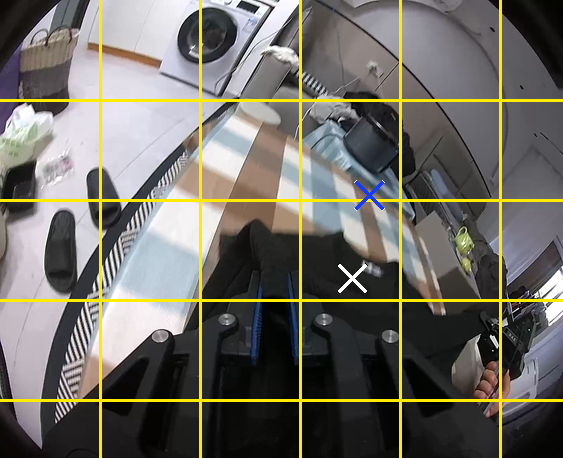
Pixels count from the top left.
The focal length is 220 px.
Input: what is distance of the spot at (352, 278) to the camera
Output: 27.8 cm.
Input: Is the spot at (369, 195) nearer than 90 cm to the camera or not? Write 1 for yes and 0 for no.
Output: 1
